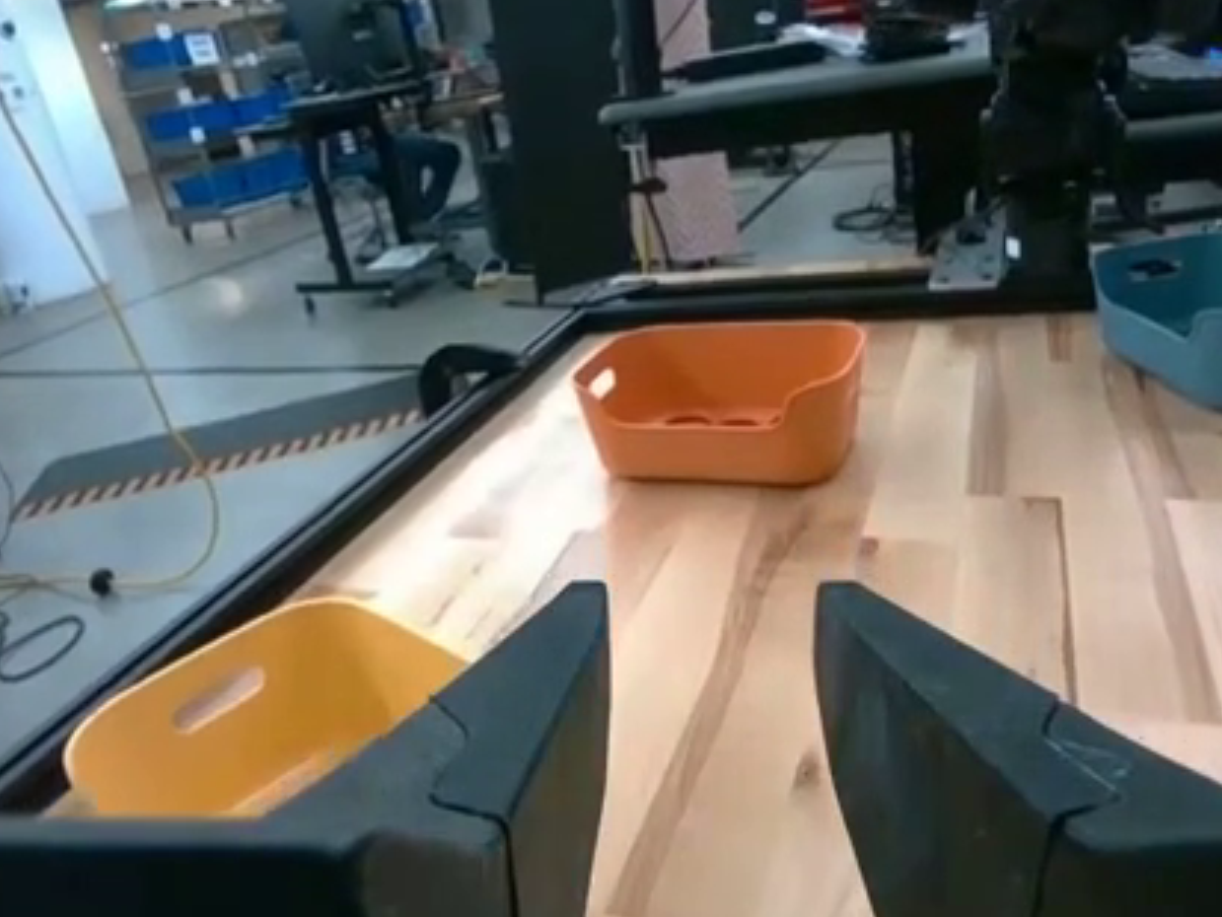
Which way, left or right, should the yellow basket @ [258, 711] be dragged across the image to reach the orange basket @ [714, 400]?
right
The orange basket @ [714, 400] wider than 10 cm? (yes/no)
yes
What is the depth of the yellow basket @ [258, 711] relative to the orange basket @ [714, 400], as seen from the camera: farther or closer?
closer
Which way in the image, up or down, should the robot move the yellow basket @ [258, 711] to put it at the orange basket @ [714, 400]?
up
